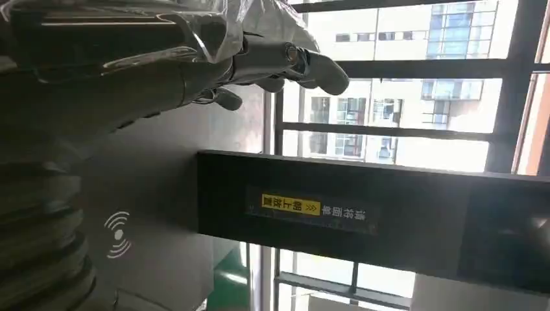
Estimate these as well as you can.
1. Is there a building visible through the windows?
Yes, a building can be seen outside through the windows.
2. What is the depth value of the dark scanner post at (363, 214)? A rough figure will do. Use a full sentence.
From where the picture was taken, the dark scanner post at (363, 214) is about 0.39m away.
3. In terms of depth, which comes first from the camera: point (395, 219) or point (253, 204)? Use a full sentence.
Between point (395, 219) and point (253, 204), the lens is nearest to point (395, 219).
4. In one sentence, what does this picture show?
A dark robotic hand partly covered in clear plastic reaches out near a dark post with a yellow-and-white Chinese label, with bright windows behind it.
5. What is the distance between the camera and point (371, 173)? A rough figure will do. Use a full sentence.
From where the picture was taken, point (371, 173) is about 0.38m away.
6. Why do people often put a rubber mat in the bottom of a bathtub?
It gives their feet grip so they are less likely to slip.
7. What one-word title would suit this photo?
Reaching
